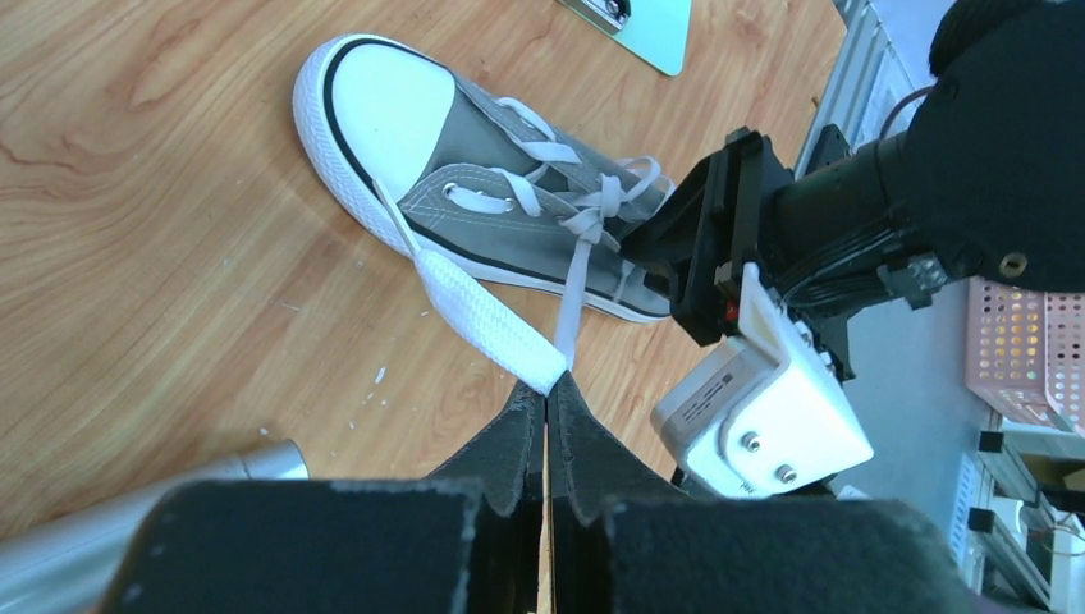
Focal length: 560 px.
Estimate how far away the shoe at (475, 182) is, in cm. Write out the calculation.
Real size: about 16.8 cm
Opposite edges: (293, 99), (618, 248)
Size in the image = sqrt((618 - 293)^2 + (248 - 99)^2) = 358 px
Depth = focal length * real size / size in the image = 560 * 16.8 / 358 = 26.3 cm
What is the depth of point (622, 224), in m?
0.289
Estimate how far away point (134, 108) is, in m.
0.217
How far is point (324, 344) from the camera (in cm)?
25.4
